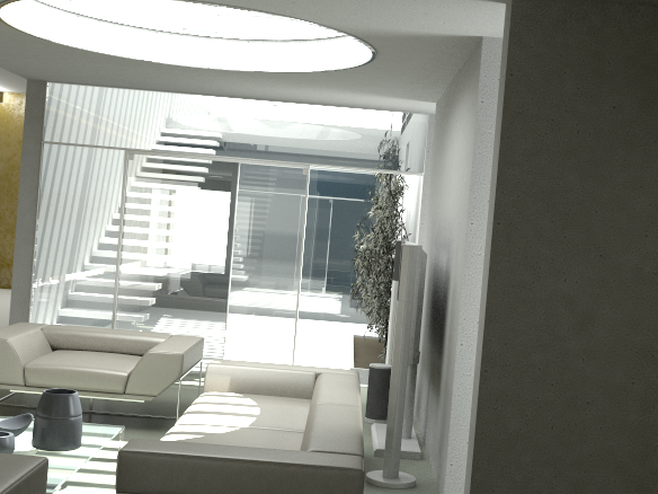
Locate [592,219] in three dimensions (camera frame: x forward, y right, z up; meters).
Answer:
(4.68, 1.24, 0.13)

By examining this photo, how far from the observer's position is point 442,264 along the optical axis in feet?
23.1

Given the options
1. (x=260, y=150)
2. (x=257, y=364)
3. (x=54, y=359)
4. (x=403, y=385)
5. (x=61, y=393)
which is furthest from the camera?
(x=260, y=150)

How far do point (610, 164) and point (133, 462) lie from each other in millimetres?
2535

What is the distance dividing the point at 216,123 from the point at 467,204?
14.6 feet

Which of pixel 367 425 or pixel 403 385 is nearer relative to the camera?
pixel 403 385

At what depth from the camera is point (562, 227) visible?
468 cm

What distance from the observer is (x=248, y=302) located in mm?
9720

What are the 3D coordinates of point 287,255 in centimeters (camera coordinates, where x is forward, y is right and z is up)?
(970, -40, -8)

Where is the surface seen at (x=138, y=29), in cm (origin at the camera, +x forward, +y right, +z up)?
(770, -146, 166)

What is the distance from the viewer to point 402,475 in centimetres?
621

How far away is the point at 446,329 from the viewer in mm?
6364

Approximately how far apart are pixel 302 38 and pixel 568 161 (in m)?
3.43

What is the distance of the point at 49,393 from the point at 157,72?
3.72m

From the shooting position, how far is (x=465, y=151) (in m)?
6.10

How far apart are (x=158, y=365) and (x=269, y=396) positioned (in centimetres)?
101

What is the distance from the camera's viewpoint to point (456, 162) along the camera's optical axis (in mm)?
6595

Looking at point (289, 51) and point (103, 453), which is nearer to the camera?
point (103, 453)

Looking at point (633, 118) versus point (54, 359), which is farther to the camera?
point (54, 359)

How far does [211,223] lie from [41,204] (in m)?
1.66

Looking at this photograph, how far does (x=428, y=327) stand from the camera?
7709 millimetres

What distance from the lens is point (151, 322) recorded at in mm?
9745

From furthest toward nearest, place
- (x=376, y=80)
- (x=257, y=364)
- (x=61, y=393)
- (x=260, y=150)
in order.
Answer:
(x=260, y=150) > (x=376, y=80) > (x=257, y=364) > (x=61, y=393)
